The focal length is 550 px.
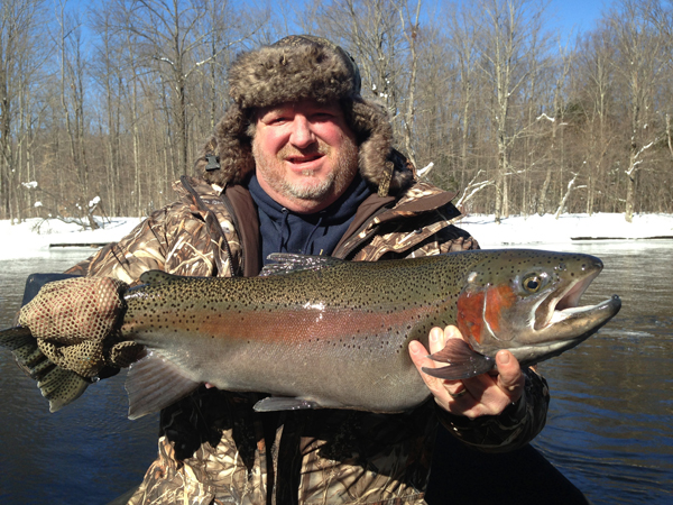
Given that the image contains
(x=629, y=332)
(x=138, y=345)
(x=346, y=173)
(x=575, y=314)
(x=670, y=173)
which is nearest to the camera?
(x=575, y=314)

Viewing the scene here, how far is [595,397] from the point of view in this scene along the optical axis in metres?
5.26

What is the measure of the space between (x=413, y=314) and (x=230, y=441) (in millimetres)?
959

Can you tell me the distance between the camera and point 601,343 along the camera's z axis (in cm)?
700

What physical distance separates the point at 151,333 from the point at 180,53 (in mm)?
22195

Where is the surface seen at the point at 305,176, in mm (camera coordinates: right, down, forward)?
(-154, -378, 2760)

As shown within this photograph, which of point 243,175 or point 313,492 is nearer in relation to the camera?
point 313,492

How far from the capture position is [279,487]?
7.47 feet

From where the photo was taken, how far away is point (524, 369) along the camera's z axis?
2.39m

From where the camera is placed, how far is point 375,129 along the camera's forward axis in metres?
2.98

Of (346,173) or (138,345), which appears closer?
(138,345)

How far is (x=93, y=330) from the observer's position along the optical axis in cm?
213

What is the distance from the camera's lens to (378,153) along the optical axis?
2.87 m

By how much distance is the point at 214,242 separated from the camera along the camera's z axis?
250cm

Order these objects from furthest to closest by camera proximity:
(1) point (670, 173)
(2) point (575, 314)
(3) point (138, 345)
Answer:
(1) point (670, 173), (3) point (138, 345), (2) point (575, 314)

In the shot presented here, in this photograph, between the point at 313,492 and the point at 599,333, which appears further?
the point at 599,333

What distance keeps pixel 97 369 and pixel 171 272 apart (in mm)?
583

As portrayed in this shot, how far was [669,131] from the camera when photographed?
31953mm

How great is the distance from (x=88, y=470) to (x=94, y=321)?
2.70m

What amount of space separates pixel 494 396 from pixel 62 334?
66.4 inches

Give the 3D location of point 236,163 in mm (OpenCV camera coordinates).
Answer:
(-532, -472, 2932)

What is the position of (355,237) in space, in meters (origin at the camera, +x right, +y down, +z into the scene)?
(0.09, -0.07, 2.60)

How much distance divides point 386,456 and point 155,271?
127cm
